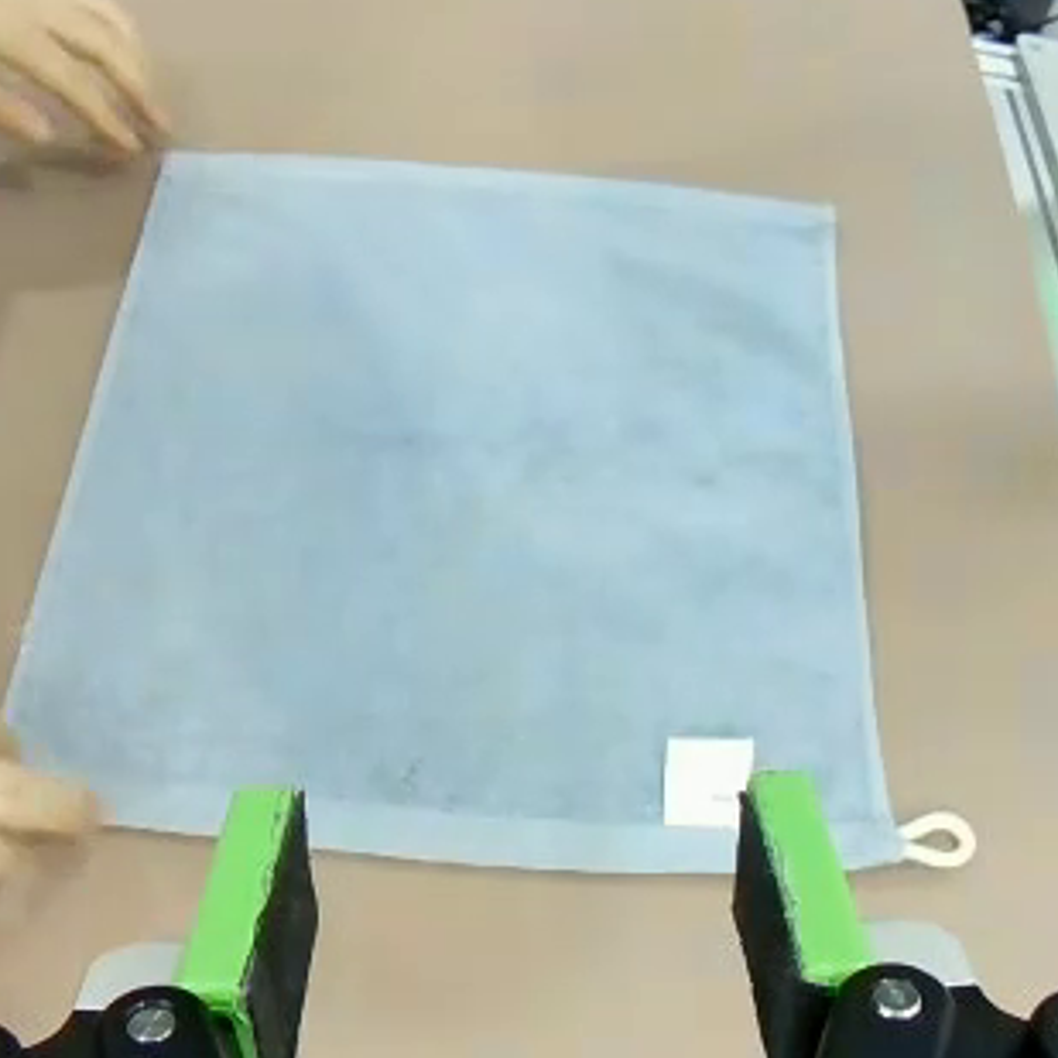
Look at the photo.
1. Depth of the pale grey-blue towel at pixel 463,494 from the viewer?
about 51 cm
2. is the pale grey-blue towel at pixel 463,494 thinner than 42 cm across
yes
